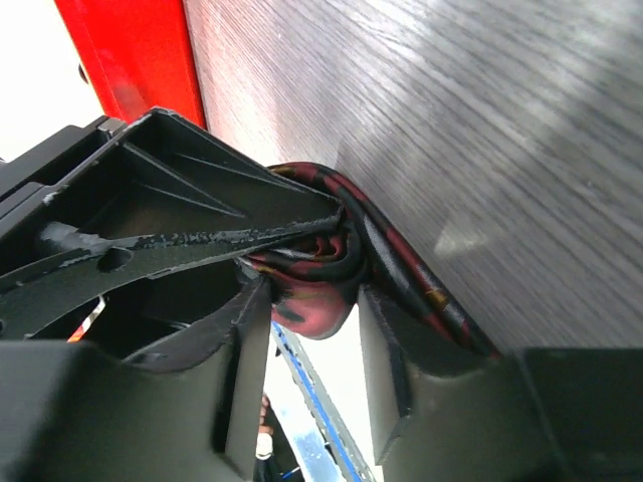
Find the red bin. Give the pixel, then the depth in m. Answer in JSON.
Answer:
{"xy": [141, 50], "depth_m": 0.275}

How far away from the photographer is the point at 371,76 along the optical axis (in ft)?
0.372

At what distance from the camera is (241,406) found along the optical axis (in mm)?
88

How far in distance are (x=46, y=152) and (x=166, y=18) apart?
19.3 cm

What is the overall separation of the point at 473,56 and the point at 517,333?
0.218ft

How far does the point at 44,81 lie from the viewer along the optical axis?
0.618 metres

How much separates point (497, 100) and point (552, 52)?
0.045 ft

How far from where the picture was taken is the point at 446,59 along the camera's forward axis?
0.285 ft

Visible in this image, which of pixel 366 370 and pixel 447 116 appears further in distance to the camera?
pixel 366 370

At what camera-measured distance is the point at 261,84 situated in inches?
7.64

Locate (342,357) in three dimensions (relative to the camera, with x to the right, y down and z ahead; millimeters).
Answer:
(12, 73, 244)

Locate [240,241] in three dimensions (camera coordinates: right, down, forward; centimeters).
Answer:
(-2.7, 0.0, 13.1)

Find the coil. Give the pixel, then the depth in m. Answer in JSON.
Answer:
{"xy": [301, 277], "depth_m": 0.137}

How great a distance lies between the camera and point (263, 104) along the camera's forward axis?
204 mm

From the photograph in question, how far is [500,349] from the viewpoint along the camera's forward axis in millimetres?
106

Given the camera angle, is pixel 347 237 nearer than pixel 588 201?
No

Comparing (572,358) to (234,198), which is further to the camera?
(234,198)

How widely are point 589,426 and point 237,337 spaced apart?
0.071 meters

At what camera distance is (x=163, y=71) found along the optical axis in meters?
0.295
